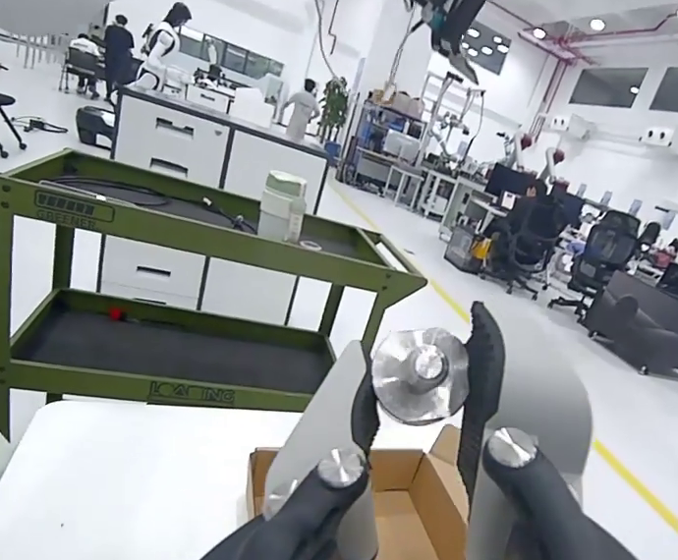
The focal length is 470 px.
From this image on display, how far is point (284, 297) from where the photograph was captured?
218.6 centimetres

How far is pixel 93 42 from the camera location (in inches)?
217.18

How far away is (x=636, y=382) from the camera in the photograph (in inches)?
120.23

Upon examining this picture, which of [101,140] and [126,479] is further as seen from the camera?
[101,140]

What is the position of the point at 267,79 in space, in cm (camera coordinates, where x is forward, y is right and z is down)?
(695.1, -93.2, -264.6)

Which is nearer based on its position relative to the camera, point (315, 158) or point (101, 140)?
point (315, 158)

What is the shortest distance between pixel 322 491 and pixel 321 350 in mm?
1287

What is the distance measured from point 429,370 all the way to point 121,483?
530 millimetres

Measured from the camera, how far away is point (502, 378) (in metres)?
0.097

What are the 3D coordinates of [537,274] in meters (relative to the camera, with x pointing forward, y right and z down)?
(4.656, 2.011, -0.075)

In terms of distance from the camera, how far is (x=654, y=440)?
2.225 m

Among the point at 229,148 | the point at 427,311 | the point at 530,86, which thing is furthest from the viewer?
the point at 530,86

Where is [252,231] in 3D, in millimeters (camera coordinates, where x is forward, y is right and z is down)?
(1106, -188, -100)

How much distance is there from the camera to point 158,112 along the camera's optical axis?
1.657 metres

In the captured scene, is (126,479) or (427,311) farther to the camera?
(427,311)

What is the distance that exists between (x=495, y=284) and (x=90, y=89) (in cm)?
478.8

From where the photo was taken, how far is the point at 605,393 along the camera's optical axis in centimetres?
270.0

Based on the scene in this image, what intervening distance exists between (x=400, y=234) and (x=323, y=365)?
157.43 inches

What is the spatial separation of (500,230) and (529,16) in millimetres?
4786

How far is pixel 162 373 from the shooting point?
1.075 metres

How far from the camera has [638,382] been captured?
10.061 ft

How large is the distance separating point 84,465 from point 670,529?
1.977m

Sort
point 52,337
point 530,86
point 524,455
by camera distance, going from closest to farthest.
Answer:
point 524,455 → point 52,337 → point 530,86
